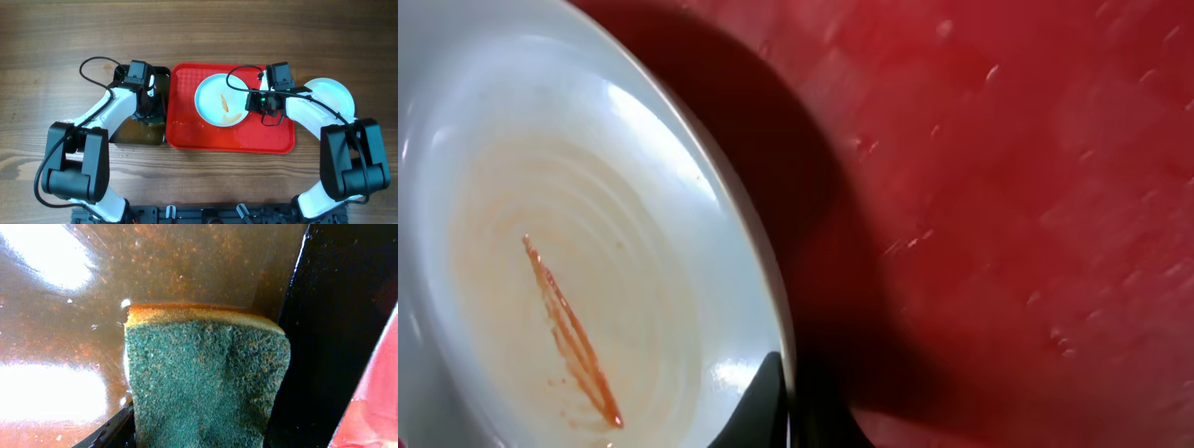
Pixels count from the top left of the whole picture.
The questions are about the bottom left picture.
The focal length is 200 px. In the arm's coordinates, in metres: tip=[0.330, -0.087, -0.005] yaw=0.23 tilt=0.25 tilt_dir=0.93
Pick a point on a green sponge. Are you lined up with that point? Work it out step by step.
Green sponge: pixel (205, 373)
Spot straight below the gripper: (198, 408)
Offset right in the picture ~ -0.001 m
Offset up in the picture ~ 0.029 m
Picture right, in the arm's axes = (cos(yaw), sin(yaw)) = (cos(0.23), sin(0.23)) = (0.974, 0.228)
Picture up, in the arm's axes = (-sin(yaw), cos(yaw)) = (-0.228, 0.974)
Move = offset right * picture right + offset up * picture up = -0.001 * (0.974, 0.228) + 0.029 * (-0.228, 0.974) = (-0.008, 0.028) m
New position = tip + move = (0.330, -0.087) + (-0.008, 0.028) = (0.322, -0.059) m
Length of the move = sqrt((-0.008)**2 + 0.028**2) = 0.029 m
Lined up (within 0.02 m)? 0.029 >= 0.02, so no
